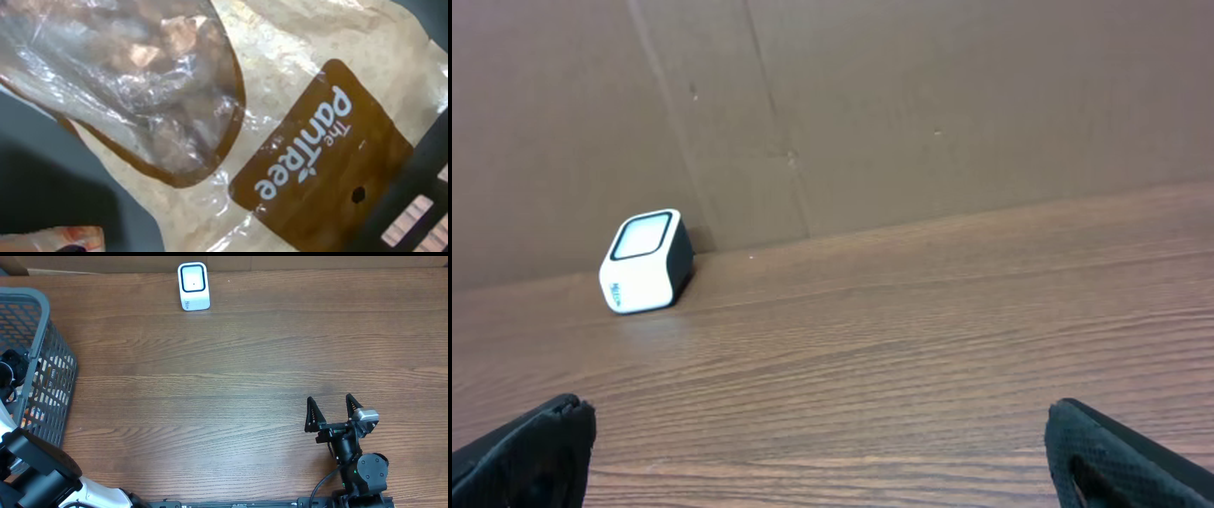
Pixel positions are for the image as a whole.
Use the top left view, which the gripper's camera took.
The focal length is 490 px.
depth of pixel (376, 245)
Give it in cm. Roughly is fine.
Its depth is about 20 cm.
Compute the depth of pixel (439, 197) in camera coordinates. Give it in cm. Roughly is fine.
The depth is 19 cm.
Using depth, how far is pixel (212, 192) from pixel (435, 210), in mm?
Around 90 mm, point to point.
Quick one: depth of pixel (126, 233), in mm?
I'd estimate 222 mm.
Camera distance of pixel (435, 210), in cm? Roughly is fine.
It's about 19 cm away.
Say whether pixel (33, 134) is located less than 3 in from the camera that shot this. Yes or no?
no
